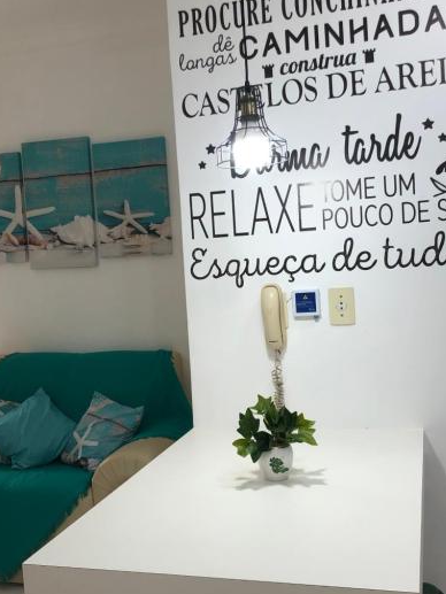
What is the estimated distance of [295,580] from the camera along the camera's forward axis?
1.39 meters

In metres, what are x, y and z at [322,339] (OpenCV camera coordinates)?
(0.31, 0.13, 2.42)

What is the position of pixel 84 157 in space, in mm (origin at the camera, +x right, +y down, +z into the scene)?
(-730, -732, 4085)

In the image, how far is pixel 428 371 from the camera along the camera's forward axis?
233 centimetres

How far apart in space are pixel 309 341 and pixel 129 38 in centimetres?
226

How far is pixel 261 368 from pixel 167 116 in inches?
75.3

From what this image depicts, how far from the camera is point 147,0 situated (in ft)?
12.0

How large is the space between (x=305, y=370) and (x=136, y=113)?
2.08 meters

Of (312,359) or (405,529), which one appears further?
(312,359)

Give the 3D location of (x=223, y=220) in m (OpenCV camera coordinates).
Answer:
(0.00, -0.24, 2.47)

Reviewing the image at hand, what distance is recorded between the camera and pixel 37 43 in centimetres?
410

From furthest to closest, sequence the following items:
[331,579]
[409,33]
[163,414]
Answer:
[163,414], [409,33], [331,579]

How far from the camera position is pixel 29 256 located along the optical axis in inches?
166

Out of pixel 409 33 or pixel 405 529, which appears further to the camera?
pixel 409 33

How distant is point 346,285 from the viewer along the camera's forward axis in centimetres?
238

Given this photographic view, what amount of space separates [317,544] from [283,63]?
1.47 metres

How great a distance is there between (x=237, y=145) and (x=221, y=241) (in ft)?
1.51

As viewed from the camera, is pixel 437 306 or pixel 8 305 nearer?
pixel 437 306

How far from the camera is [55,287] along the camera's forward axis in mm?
4198

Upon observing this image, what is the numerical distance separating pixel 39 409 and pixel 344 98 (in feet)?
7.04

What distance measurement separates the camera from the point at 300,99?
238 centimetres

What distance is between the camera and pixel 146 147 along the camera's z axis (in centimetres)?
396

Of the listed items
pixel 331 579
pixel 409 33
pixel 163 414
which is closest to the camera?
pixel 331 579
